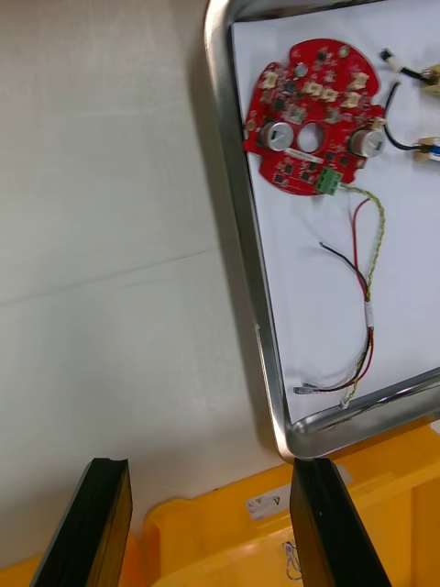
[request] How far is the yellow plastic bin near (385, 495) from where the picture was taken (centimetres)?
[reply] Close to 28.3 centimetres.
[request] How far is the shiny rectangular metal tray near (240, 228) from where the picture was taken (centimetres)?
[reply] Close to 25.2 centimetres.
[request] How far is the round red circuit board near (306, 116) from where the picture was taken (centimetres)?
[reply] Close to 23.1 centimetres.
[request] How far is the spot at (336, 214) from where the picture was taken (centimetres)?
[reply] Close to 26.8 centimetres.
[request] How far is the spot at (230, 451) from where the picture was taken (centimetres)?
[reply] Close to 31.7 centimetres.
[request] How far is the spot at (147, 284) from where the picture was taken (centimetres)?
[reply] Close to 24.8 centimetres.
